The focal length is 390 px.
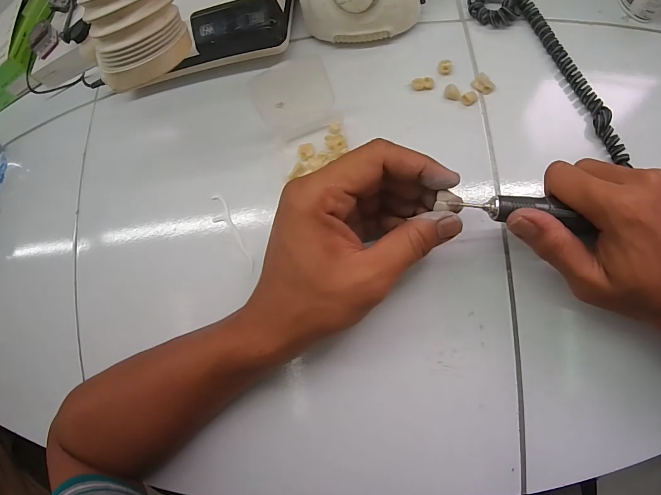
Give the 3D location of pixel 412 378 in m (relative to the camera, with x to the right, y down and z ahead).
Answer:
(0.055, 0.092, 0.253)

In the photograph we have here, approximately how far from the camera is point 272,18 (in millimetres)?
259

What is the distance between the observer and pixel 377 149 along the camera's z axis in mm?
199

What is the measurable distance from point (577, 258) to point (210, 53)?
0.311 metres

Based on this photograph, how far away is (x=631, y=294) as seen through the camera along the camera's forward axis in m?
0.174

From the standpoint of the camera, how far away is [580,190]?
18.4 cm

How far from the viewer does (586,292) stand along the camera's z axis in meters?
0.192

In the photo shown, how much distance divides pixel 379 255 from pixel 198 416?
0.177 metres

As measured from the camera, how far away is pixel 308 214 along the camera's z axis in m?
0.200

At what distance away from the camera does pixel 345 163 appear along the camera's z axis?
0.200m

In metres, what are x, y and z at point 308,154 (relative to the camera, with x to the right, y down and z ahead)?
(-0.018, -0.070, 0.287)

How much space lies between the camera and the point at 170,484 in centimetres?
29.2

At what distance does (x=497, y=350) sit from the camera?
9.70 inches

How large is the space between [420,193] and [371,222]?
0.135ft

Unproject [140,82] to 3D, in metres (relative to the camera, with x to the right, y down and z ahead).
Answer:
(-0.119, -0.095, 0.198)

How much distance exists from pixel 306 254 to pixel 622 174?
0.190 m
